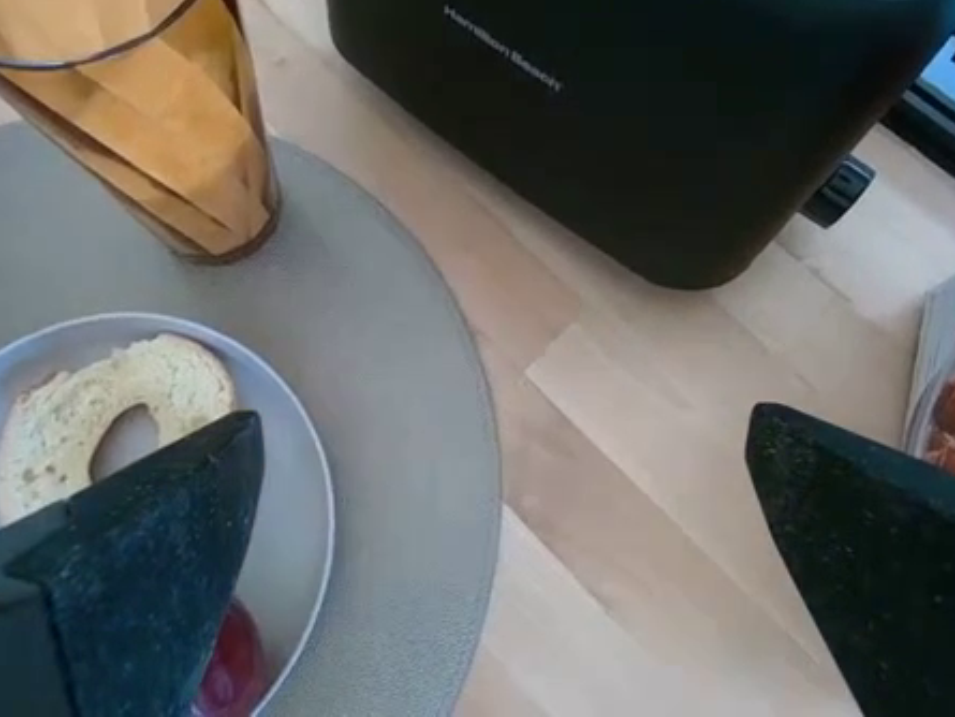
Q1. Once the picture is rotated 180 degrees, which would have the larger top-origin y pixel value, the bagel or the red fruit @ (234,683)?
A1. the bagel

Q2. As a diptych made by cutting this image in two, which panel omits the bagel, left or right?
A2. right

